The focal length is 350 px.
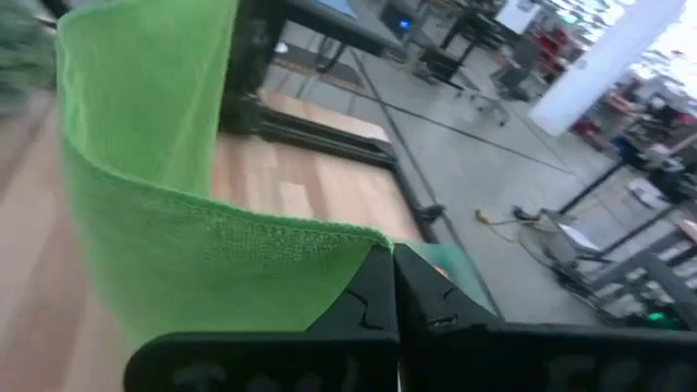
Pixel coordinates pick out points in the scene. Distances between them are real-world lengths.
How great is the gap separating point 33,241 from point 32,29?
32.6cm

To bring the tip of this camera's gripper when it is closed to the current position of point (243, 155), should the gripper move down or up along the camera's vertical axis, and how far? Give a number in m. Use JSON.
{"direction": "up", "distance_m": 0.088}

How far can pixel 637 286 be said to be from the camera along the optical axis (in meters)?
2.51

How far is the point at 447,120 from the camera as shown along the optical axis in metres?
4.16

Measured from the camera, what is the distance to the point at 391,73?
171.42 inches

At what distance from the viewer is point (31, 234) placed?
34.3 centimetres

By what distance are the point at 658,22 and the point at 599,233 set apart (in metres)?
2.31

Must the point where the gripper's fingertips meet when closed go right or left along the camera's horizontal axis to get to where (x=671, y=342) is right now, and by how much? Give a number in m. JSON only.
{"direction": "right", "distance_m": 0.022}

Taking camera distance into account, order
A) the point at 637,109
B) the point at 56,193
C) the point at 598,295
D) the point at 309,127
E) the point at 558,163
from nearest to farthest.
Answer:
the point at 56,193 < the point at 309,127 < the point at 598,295 < the point at 637,109 < the point at 558,163

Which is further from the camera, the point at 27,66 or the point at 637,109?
the point at 637,109

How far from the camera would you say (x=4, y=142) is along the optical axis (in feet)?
1.29

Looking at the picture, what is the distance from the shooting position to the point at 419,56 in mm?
4782

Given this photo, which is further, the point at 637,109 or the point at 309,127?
the point at 637,109

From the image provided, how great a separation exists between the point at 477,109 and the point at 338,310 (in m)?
5.47

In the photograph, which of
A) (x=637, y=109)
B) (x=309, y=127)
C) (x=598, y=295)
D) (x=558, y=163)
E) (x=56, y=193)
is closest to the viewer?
(x=56, y=193)

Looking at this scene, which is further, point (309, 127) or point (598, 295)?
point (598, 295)

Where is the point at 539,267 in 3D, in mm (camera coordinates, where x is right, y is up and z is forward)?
(1503, -553, 2790)

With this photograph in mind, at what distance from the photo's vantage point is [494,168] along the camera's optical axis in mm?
3820

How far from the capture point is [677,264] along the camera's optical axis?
2.39 meters

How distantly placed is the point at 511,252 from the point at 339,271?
2942 mm

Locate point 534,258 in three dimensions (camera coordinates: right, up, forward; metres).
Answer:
(1.485, -0.492, 2.841)

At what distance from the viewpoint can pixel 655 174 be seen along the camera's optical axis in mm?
2697

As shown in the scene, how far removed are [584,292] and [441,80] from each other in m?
3.29

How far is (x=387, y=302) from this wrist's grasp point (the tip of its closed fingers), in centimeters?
4.0

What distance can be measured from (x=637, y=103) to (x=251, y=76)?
4.92 metres

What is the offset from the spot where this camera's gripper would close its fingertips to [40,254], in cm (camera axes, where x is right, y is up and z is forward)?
(-30.6, -3.6, 22.6)

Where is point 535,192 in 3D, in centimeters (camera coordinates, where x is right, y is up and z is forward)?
(202.8, 5.9, 385.8)
